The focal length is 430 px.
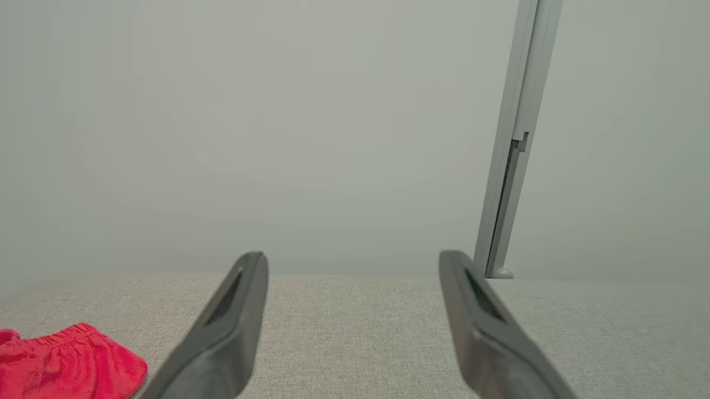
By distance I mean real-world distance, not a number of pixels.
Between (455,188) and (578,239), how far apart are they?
0.272 meters

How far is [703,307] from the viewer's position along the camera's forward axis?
0.461 metres

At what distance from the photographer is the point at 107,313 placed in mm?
399

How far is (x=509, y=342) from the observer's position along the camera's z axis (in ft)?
0.238

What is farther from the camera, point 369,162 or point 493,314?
point 369,162

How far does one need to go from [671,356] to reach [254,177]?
60.8 cm

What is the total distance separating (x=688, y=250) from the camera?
2.681ft

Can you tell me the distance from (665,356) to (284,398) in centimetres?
32.8

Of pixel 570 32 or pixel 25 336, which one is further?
pixel 570 32

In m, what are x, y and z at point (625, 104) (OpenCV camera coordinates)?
(0.461, -0.162, 0.731)

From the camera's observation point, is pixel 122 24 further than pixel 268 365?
Yes

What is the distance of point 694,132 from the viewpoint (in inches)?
29.36

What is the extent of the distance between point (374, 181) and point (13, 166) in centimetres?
59.1

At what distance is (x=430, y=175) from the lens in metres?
0.748

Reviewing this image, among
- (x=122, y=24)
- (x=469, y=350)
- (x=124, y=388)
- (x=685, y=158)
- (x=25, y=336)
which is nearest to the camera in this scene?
(x=469, y=350)

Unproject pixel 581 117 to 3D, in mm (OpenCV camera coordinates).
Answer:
(388, -140, 738)

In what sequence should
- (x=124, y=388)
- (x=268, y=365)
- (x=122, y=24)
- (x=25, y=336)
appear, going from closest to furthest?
(x=124, y=388) < (x=268, y=365) < (x=25, y=336) < (x=122, y=24)

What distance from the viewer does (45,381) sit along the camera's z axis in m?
0.254

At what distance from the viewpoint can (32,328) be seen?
1.233 ft

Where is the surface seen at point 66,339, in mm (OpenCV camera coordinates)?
(-200, 97, 291)

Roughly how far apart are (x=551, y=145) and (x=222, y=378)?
2.567 feet

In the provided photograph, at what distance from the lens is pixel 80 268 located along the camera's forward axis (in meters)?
0.761

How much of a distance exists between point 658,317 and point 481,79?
0.434 meters
